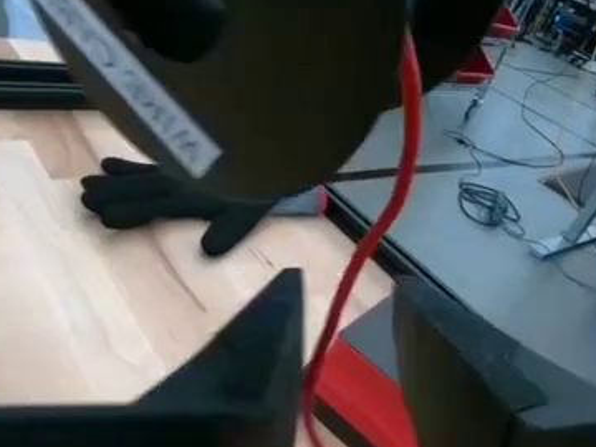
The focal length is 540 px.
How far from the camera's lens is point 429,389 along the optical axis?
83mm

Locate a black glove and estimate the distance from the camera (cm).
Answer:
(158,201), 43.3 cm

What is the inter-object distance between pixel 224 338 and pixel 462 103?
4.18m

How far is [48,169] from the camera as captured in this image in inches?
17.55

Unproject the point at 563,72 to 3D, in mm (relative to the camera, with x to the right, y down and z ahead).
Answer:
(2454, -1399, 4843)

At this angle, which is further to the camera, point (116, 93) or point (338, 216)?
point (338, 216)

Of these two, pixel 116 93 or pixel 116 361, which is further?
pixel 116 361

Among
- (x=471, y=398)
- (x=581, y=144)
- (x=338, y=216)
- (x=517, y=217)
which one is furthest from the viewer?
(x=581, y=144)

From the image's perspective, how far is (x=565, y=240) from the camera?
8.186 ft

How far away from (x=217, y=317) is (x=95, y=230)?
0.12 metres

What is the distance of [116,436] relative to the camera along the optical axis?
35 mm

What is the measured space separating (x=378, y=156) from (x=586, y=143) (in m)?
2.19

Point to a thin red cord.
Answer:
[379, 225]

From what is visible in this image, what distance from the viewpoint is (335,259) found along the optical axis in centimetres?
47.3

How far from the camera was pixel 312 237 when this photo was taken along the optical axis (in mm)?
489

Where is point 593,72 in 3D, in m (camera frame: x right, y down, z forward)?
(2.618, -1.341, 4.639)

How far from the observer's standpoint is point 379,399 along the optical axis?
0.30 m

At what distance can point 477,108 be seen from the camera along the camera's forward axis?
4043 millimetres

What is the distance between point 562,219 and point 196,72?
305.0cm
